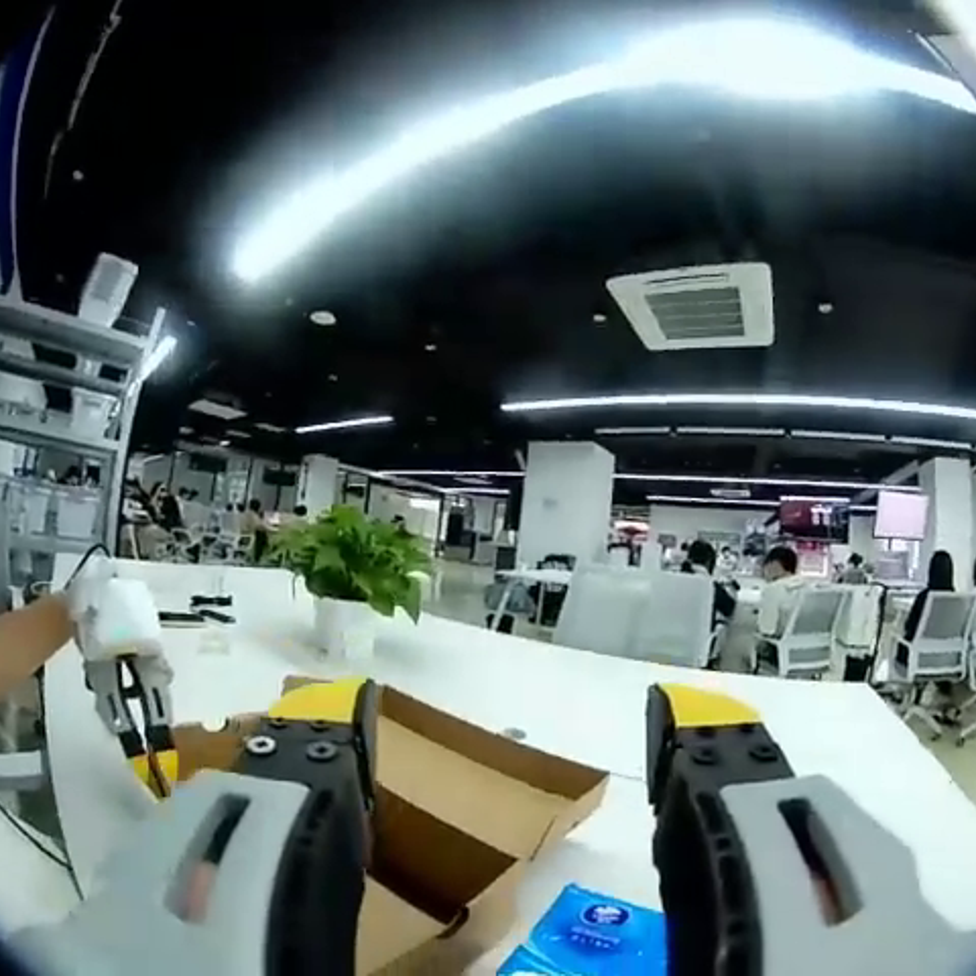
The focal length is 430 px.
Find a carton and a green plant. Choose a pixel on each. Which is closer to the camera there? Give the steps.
Carton: at (474, 802), depth ~ 28.3 cm
Green plant: at (348, 558), depth ~ 82.2 cm
Compare the depths: 28.3 < 82.2
Answer: carton
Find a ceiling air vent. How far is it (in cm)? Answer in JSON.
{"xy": [714, 306], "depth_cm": 215.9}
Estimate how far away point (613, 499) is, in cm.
500.8
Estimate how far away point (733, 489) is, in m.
4.44
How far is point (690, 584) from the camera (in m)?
1.13
